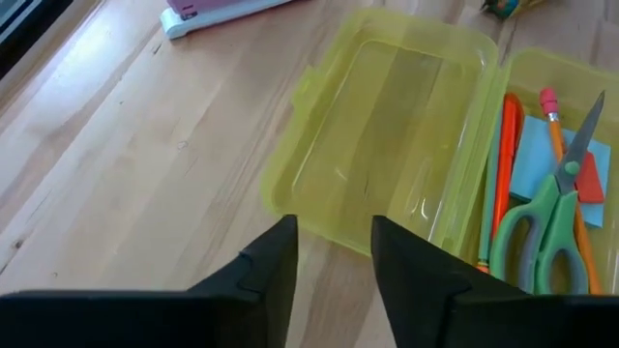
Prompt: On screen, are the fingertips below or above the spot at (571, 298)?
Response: Above.

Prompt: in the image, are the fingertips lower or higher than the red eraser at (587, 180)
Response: Lower.

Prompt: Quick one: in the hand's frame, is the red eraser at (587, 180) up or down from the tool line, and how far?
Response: Down by 0.036 m.

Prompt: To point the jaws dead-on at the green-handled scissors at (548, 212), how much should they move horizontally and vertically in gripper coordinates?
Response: Right by 0.178 m, down by 0.055 m.

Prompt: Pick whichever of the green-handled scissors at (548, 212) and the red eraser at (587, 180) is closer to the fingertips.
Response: The green-handled scissors.

